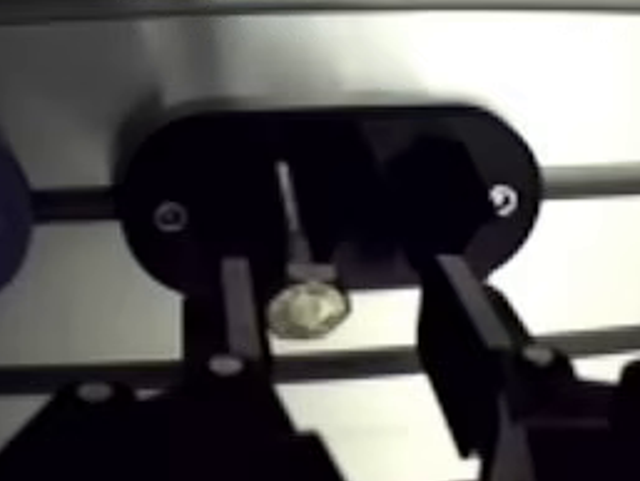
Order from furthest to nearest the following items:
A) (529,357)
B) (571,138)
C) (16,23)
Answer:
(571,138) → (16,23) → (529,357)

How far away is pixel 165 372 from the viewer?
256mm

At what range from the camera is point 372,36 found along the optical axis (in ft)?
0.731

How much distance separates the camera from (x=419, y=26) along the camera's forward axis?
22.4 cm

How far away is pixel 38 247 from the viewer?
0.757ft

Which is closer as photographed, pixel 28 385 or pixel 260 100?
pixel 260 100

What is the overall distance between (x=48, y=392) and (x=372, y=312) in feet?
0.295

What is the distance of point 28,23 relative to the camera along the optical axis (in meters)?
0.208

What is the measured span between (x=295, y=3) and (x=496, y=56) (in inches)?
2.02

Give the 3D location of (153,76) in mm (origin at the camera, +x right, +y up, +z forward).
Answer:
(-39, 38, 218)

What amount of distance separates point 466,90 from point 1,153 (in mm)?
113

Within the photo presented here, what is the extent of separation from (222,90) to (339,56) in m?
0.029

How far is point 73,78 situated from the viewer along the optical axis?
21.5 cm

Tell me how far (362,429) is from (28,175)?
11.7 centimetres

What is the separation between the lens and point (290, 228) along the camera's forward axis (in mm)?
203

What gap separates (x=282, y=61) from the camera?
0.728ft

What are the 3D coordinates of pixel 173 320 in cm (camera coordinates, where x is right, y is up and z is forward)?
(-3.8, -2.1, 24.5)

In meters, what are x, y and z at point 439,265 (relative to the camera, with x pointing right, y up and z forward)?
(0.022, -0.005, 0.176)

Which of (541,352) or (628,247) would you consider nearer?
(541,352)

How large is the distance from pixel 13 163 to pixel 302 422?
108 mm

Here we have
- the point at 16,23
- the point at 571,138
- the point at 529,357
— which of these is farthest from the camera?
the point at 571,138

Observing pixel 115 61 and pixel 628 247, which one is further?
pixel 628 247

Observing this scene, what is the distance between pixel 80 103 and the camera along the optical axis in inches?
8.56
